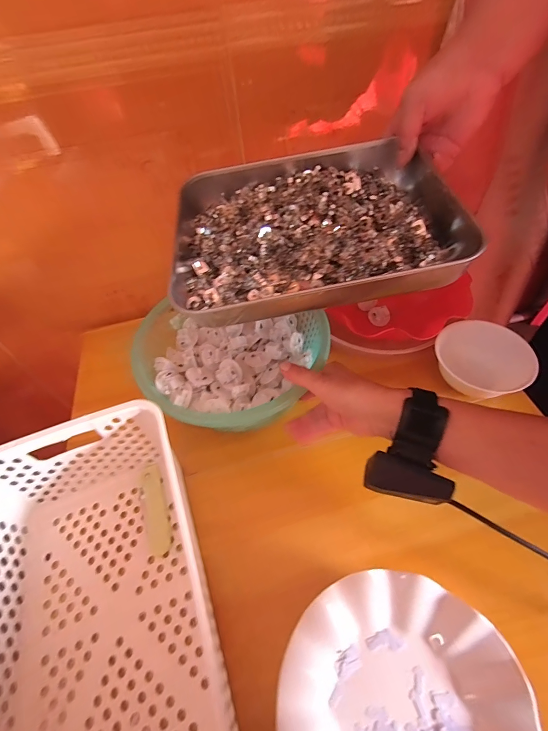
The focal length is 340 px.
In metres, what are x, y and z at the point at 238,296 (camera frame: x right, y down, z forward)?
(-0.032, -0.062, 0.309)

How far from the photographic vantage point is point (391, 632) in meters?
0.29

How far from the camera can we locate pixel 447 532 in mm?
344

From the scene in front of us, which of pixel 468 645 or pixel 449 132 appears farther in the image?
pixel 449 132

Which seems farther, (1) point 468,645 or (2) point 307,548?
(2) point 307,548

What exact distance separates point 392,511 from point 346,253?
0.28 metres

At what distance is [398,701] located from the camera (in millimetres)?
268

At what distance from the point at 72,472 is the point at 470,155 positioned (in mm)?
632

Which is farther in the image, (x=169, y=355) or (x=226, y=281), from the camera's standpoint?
(x=169, y=355)

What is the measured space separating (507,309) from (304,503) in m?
0.51

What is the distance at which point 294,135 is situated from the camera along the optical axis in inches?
17.54

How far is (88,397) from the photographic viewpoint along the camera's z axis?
510mm

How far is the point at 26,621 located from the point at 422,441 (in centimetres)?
41.0

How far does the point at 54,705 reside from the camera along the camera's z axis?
0.29m

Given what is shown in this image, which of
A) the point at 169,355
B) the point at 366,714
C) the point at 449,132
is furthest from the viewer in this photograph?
the point at 169,355

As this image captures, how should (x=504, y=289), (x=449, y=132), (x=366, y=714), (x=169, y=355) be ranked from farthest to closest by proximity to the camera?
(x=504, y=289)
(x=169, y=355)
(x=449, y=132)
(x=366, y=714)

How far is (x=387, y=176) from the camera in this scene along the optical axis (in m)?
0.37

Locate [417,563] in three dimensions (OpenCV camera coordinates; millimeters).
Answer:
(148, 203, 350)

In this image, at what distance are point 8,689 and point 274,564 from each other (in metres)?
0.25

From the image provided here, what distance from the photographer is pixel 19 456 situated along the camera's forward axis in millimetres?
338

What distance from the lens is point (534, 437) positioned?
254mm

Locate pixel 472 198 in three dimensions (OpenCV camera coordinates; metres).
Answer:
(0.284, -0.238, 0.489)

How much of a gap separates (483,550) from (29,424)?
87.8 centimetres
